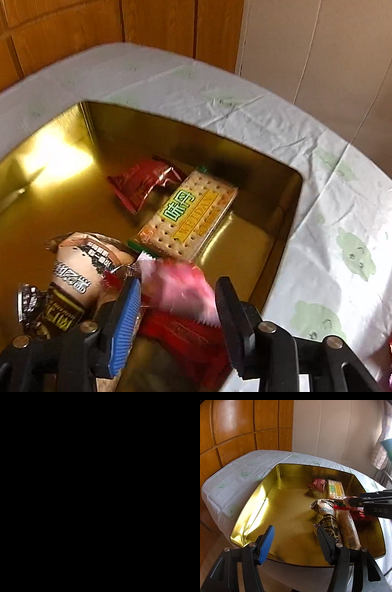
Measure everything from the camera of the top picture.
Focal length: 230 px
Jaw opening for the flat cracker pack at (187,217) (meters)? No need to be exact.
roughly 0.05 m
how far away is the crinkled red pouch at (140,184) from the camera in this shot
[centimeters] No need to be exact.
Somewhere near 20 cm.
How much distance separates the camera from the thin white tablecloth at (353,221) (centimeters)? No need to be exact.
About 21 cm from the camera.
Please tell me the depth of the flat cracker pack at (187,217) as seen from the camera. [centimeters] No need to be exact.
I'd estimate 19 cm.
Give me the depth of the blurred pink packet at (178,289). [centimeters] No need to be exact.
Close to 13 cm.
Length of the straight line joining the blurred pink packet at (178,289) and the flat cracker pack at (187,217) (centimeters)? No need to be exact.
They're about 7 cm apart.
